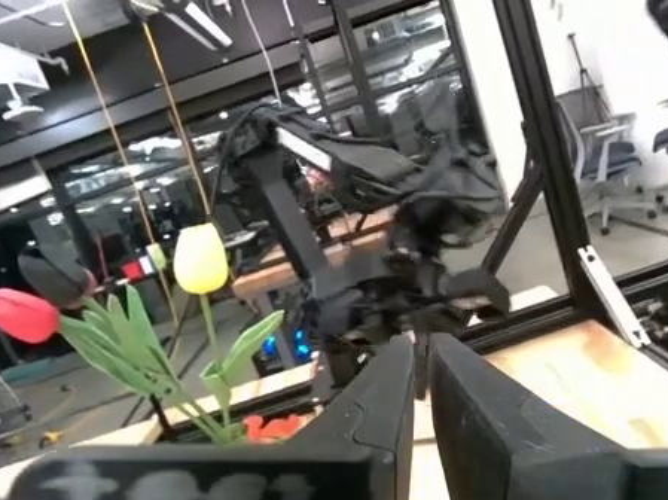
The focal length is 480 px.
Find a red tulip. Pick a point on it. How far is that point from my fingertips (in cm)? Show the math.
Where the fingertips would meet: at (425, 356), depth ≈ 11.0 cm
Red tulip: at (23, 314), depth ≈ 34.9 cm
Ahead = object depth − fingertip depth = 34.9 − 11.0 = 23.9 cm
Right of the fingertips ≈ -27.2 cm
Down from the fingertips ≈ 1.2 cm
Straight-line distance = √(ahead² + right² + down²) = √(23.9² + (-27.2)² + 1.2²) = 36.2 cm
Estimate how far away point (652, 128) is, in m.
3.533
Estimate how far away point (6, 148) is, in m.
4.187
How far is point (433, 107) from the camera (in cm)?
446.2
